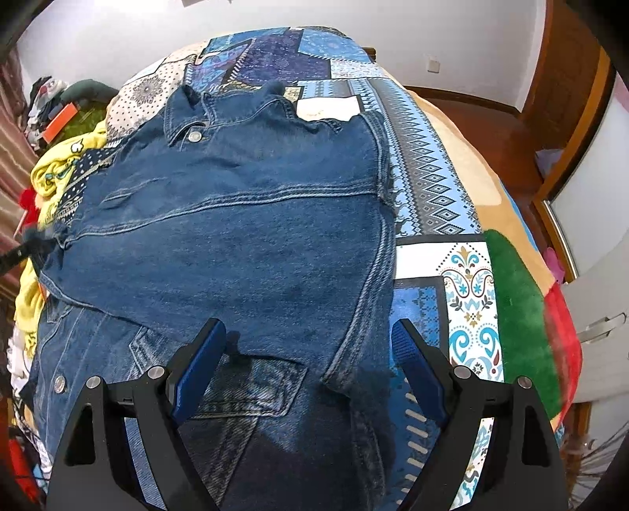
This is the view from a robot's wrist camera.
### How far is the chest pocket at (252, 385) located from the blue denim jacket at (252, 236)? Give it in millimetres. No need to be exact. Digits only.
88

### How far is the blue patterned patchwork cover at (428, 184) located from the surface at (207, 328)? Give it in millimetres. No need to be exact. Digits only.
202

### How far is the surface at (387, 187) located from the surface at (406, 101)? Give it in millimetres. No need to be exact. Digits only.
219

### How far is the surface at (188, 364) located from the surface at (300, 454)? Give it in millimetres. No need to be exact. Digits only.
64

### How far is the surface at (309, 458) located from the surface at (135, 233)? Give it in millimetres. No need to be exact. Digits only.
209

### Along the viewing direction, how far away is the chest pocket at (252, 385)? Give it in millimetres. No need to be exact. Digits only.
104

